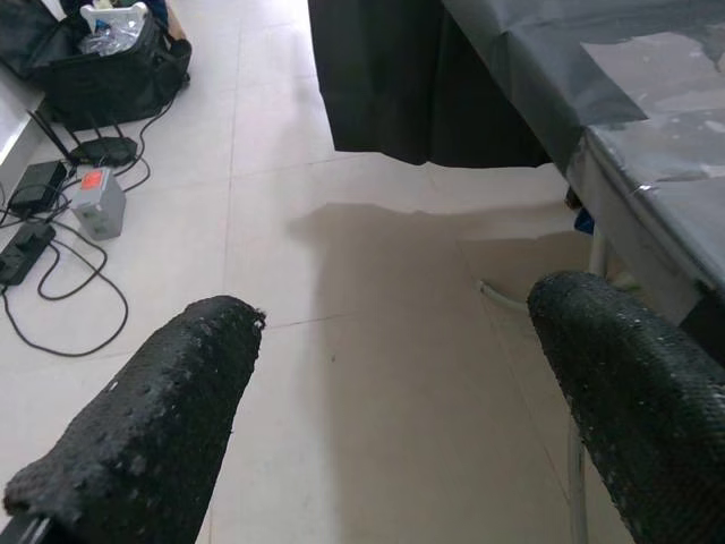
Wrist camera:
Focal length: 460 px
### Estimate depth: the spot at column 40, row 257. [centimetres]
Somewhere near 117.9 cm.

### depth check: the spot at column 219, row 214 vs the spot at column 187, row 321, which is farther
The spot at column 219, row 214 is more distant.

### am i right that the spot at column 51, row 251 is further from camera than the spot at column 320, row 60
Yes.

